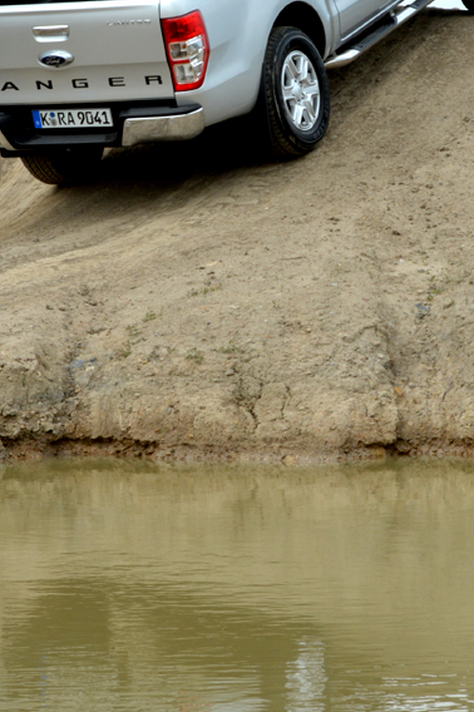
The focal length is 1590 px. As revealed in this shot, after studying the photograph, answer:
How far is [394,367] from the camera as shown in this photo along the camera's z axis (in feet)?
31.7

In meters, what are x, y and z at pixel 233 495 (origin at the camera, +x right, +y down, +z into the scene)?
(-0.02, 0.75, 8.61)

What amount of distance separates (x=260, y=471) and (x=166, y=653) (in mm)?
3327

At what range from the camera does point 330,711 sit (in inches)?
203

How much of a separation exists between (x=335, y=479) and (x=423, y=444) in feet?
2.45

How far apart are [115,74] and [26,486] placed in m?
3.27

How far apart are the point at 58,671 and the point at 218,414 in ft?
12.8

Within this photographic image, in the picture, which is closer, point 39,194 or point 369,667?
point 369,667

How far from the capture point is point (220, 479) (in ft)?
29.4

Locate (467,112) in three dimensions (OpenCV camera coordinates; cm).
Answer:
(185, -196, 1265)

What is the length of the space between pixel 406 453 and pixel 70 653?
3.85m

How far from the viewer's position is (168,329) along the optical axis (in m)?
10.0

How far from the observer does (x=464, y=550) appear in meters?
7.33

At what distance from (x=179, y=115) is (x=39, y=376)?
7.31ft

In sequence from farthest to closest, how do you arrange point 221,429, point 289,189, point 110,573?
point 289,189
point 221,429
point 110,573

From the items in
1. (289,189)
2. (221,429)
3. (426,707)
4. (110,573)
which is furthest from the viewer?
(289,189)

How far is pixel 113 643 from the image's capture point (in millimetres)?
5999

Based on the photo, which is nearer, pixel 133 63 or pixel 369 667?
pixel 369 667

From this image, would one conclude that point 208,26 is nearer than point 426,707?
No

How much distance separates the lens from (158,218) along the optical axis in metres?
11.8

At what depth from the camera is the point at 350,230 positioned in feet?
35.8

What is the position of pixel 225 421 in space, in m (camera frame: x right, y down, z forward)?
(-0.07, 0.39, 9.47)

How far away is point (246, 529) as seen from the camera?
7854 millimetres
